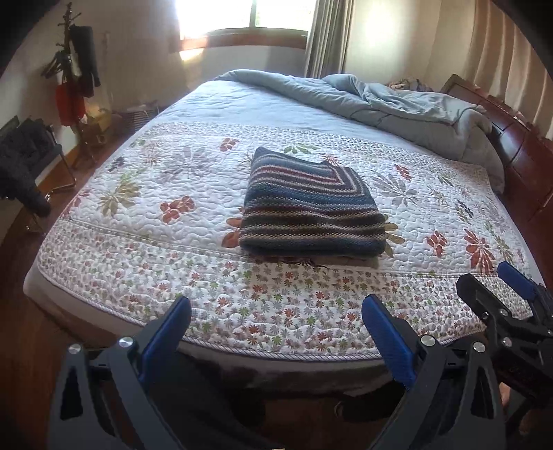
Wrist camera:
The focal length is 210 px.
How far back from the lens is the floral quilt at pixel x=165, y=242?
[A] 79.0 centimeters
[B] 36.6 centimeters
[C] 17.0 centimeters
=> [B]
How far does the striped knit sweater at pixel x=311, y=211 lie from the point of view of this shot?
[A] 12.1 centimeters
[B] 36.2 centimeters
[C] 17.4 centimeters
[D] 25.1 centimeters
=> [B]
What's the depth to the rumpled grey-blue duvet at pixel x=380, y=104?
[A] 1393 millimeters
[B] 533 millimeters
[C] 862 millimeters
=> [C]
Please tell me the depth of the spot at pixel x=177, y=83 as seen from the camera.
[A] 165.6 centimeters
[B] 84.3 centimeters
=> [A]
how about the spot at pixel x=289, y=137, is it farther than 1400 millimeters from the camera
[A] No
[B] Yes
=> [A]
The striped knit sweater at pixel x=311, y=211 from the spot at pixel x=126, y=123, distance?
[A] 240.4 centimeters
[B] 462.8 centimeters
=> [A]
